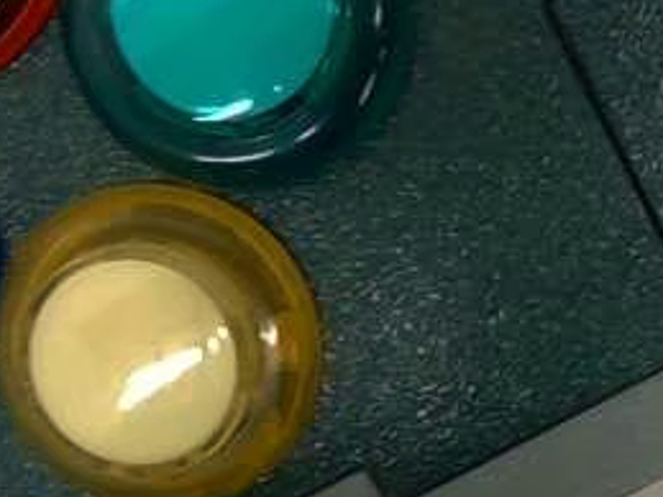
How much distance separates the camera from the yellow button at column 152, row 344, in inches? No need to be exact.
4 inches
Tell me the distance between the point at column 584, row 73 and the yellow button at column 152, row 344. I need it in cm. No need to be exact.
5 centimetres
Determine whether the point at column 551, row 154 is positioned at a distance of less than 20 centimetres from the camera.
Yes
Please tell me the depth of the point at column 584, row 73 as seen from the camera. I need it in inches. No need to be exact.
4 inches
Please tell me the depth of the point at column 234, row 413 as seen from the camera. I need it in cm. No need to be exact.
11 centimetres
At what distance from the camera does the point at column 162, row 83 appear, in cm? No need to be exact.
11 centimetres
